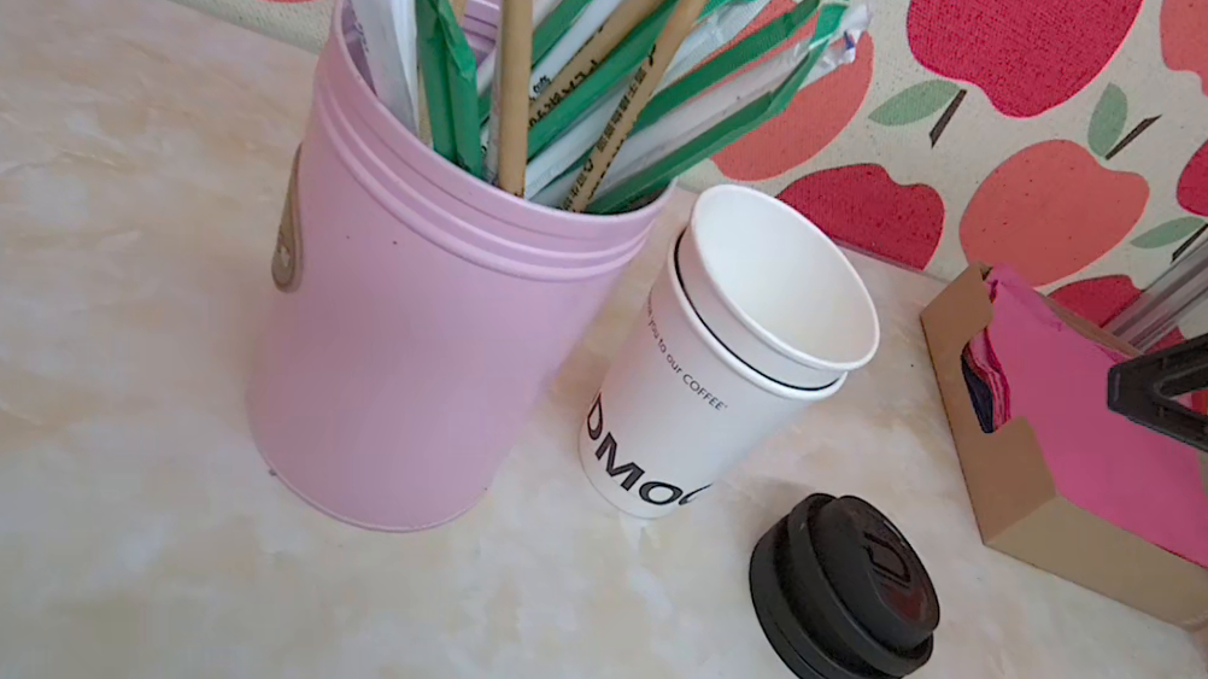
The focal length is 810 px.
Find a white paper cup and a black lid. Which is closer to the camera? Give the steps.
White paper cup: at (685, 411), depth ≈ 32.2 cm
Black lid: at (830, 557), depth ≈ 37.0 cm
Compare the depths: 32.2 < 37.0
Answer: white paper cup
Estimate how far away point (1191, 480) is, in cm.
59.4
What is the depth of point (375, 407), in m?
0.265
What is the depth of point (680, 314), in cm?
30.5
